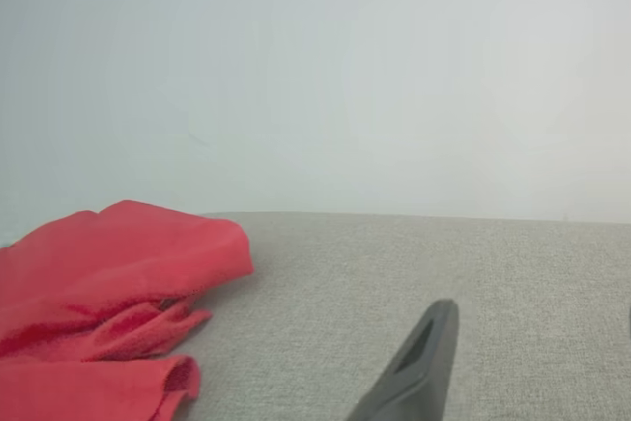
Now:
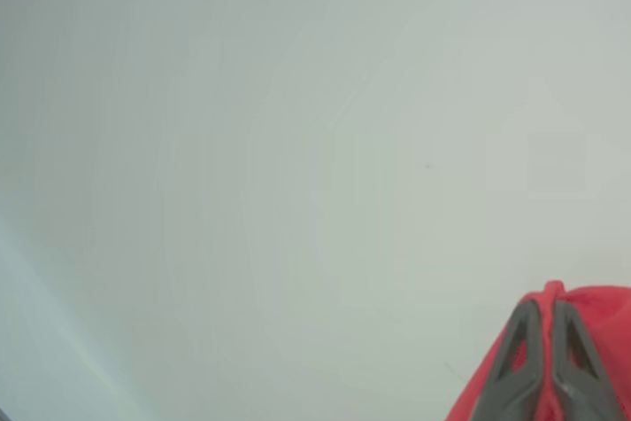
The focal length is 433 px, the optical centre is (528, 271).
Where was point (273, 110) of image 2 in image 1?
out of view
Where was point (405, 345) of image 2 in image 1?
[163, 96]
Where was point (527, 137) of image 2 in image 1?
out of view
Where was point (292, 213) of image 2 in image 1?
out of view
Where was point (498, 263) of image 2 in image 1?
[250, 6]
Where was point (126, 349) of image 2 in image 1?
out of view
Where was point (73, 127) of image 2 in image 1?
out of view
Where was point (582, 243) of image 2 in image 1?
out of view
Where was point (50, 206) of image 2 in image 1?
out of view
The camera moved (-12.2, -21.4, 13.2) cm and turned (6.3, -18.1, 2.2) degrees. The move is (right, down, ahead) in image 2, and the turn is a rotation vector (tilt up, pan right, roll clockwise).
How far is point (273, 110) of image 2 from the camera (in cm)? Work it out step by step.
In image 1: out of view, so can't triangulate
Estimated depth ≈ 39.4 cm
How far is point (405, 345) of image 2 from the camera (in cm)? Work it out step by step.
In image 1: (163, 96)
Lens distortion: too large to triangulate
Estimated depth ≈ 48.3 cm
